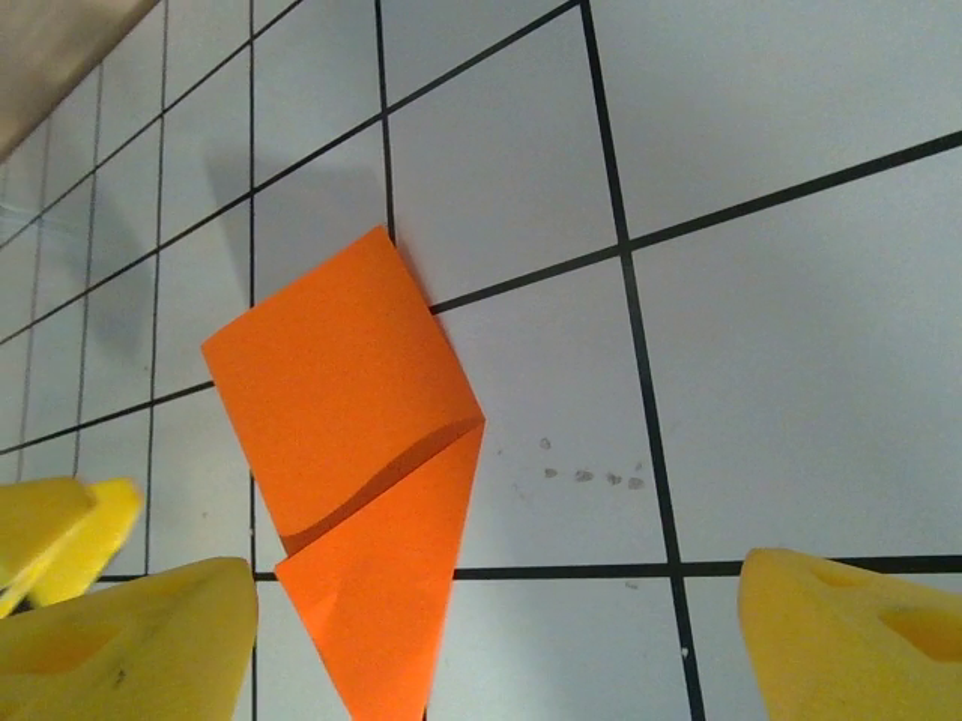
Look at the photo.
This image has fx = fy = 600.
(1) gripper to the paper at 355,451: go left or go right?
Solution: Left.
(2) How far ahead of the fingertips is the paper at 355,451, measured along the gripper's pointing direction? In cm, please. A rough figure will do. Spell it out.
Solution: Thirteen centimetres.
